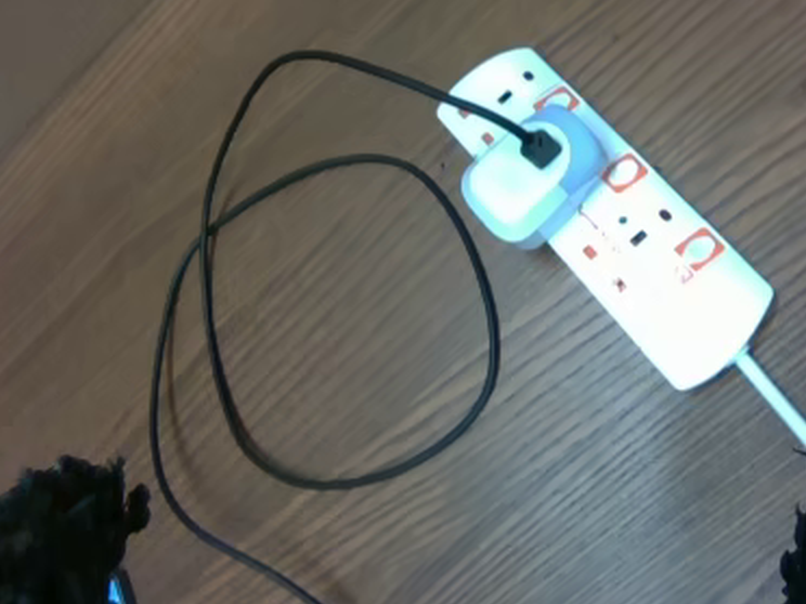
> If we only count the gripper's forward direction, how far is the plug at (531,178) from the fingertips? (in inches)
Roughly 9.8 inches.
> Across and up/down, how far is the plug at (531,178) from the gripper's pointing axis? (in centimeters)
Go 2.8 centimeters to the right and 4.2 centimeters down.
